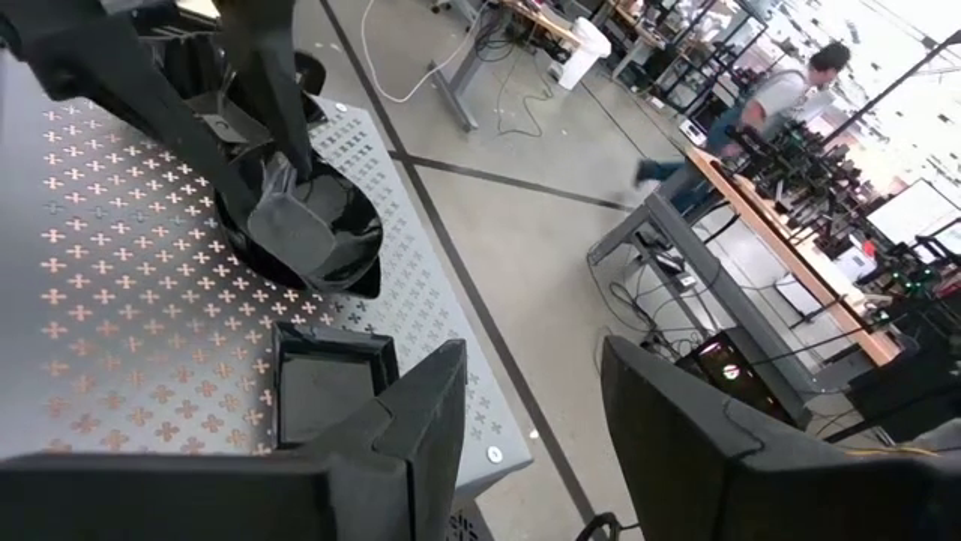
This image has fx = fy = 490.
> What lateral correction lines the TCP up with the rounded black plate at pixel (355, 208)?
About 3.3 in to the left.
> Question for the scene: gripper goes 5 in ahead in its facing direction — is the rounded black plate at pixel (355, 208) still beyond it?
Yes.
